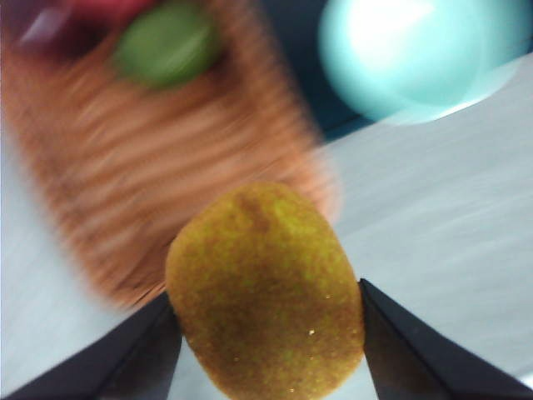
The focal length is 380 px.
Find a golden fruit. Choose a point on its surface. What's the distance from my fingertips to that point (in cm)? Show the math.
Where the fingertips would meet: pixel (275, 291), depth ≈ 12.3 cm
Golden fruit: pixel (266, 292), depth ≈ 10.1 cm
Ahead = object depth - fingertip depth = 10.1 - 12.3 = -2.2 cm
Right of the fingertips ≈ -0.3 cm
Down from the fingertips ≈ -0.5 cm
Straight-line distance = sqrt(ahead^2 + right^2 + down^2) = sqrt((-2.2)^2 + (-0.3)^2 + (-0.5)^2) = 2.3 cm
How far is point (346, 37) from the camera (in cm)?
31.6
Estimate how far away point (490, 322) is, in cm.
33.3
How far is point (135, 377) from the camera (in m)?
0.084
